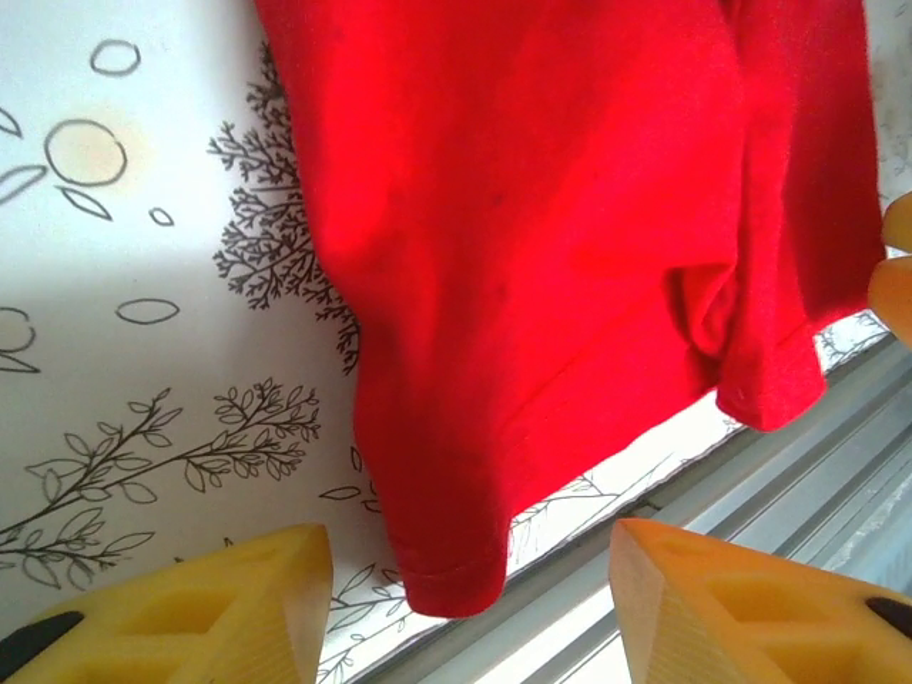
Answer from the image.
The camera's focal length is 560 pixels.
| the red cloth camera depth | 9.0 cm |
